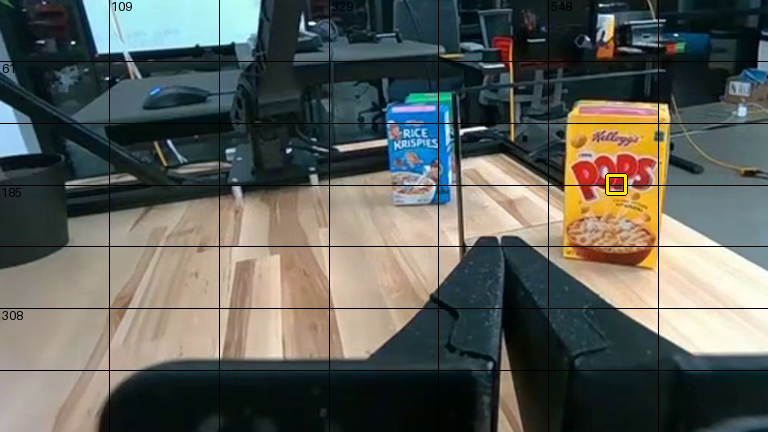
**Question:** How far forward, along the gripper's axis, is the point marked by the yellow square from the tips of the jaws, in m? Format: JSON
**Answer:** {"value_m": 0.260}

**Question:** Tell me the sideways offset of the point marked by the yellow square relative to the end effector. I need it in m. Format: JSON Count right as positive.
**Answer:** {"right_m": 0.115}

